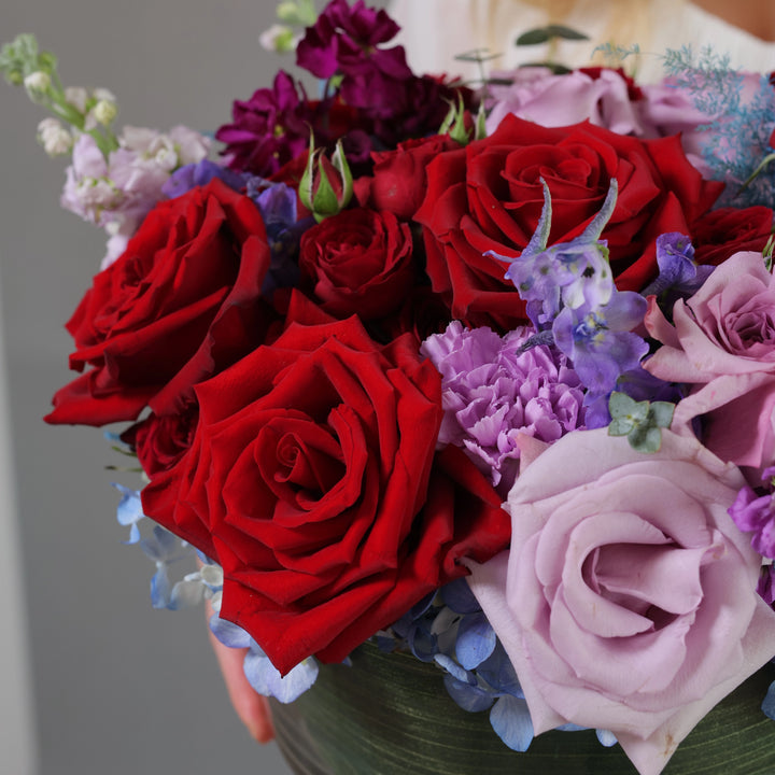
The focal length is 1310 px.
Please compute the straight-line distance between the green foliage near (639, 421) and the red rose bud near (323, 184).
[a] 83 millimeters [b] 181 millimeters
[b] 181 millimeters
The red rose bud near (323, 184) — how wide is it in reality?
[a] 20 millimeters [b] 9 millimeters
[a] 20 millimeters
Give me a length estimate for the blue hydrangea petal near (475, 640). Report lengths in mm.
18 millimeters
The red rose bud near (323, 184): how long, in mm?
32 millimeters
